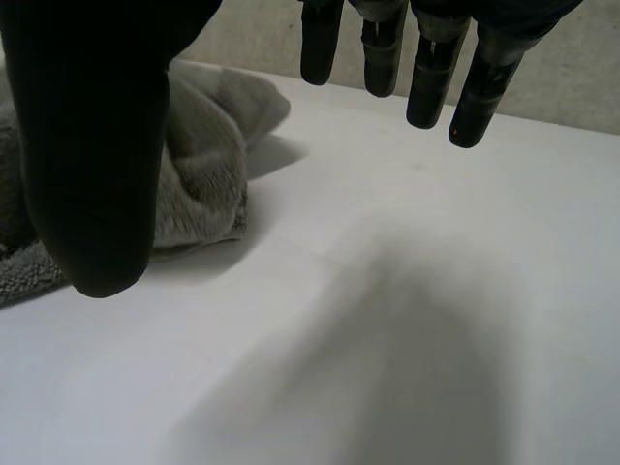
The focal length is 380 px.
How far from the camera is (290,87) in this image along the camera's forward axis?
728 mm

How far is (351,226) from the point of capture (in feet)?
0.990

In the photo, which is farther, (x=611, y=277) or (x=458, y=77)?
(x=458, y=77)

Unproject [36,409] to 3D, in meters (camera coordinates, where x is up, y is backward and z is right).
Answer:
(-0.084, -0.177, -0.127)

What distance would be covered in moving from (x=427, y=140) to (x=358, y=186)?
0.168m

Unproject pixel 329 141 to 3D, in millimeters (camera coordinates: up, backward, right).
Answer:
(102, -446, 27)

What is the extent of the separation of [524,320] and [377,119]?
376mm

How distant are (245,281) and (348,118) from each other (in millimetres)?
351

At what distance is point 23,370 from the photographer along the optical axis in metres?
0.194

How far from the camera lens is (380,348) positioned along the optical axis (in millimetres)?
206

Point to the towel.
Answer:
(203, 164)

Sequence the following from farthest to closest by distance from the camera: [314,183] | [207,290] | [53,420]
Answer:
[314,183] → [207,290] → [53,420]

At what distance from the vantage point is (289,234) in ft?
0.963

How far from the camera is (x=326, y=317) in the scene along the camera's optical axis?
0.735 ft

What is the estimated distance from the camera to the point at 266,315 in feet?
0.734

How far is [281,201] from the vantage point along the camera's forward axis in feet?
1.092

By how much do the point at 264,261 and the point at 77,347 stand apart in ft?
0.393
